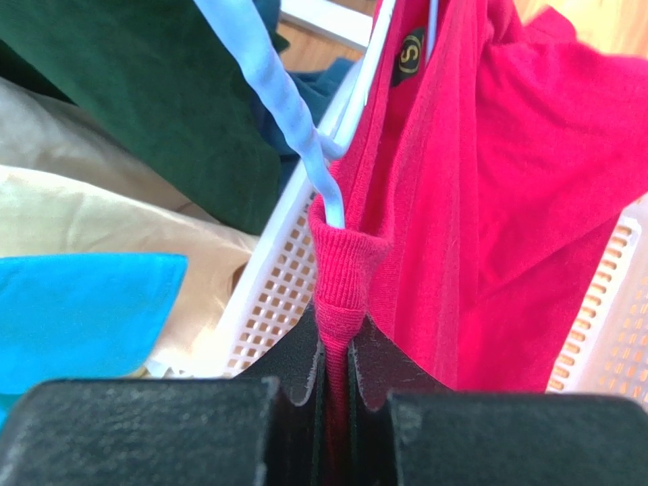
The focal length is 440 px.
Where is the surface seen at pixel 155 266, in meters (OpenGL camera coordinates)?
(-0.089, -0.013, -0.235)

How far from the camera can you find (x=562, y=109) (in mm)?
253

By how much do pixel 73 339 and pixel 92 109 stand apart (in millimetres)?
123

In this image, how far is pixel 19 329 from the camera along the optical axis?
0.22 m

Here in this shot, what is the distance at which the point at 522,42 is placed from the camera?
278mm

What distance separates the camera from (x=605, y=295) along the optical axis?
30.6 cm

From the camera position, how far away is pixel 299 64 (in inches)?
19.08

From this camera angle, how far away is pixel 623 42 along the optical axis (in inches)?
13.88

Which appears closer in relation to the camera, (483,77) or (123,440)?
(123,440)

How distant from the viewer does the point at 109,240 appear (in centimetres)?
25.3

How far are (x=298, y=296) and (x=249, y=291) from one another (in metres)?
0.05

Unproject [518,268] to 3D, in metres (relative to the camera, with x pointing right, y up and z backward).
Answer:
(0.133, -0.017, -0.294)

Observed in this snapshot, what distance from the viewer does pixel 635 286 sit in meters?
0.29

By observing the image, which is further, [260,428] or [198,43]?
[198,43]

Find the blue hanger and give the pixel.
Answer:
(286,101)

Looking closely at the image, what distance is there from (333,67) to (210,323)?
279mm

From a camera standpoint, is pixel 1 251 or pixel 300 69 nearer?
pixel 1 251

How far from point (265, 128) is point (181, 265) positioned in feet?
0.67
